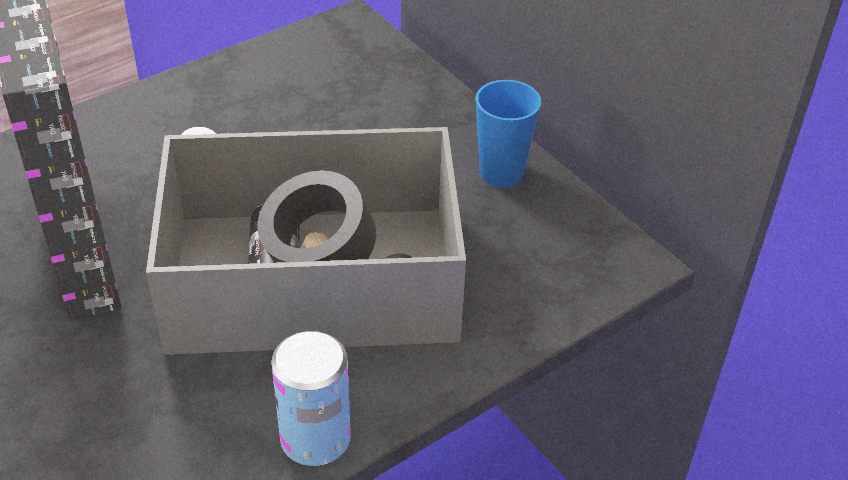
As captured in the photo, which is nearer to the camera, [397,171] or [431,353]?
[431,353]

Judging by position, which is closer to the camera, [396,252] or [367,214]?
[367,214]

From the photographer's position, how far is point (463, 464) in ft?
6.221

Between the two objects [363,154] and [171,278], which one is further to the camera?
[363,154]

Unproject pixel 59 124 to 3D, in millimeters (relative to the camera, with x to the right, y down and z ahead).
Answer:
(-323, -102, 1008)

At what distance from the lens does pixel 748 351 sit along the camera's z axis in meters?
2.084

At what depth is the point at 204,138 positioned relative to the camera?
1.201 meters

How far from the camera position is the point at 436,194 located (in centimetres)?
128.2

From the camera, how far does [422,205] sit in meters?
1.293

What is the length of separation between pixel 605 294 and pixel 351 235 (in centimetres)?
29.7

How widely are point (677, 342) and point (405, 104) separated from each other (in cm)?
46.4

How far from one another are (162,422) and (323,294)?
0.195 m

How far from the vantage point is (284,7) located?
9.335 ft

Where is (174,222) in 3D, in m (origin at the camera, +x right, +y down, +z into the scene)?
(-0.265, -0.019, 1.207)

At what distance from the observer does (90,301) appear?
1165mm

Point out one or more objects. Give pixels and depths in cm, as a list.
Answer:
- cup (505, 134): 126.8 cm
- can (312, 397): 97.8 cm

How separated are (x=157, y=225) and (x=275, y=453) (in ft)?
0.815

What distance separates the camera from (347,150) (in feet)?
4.026
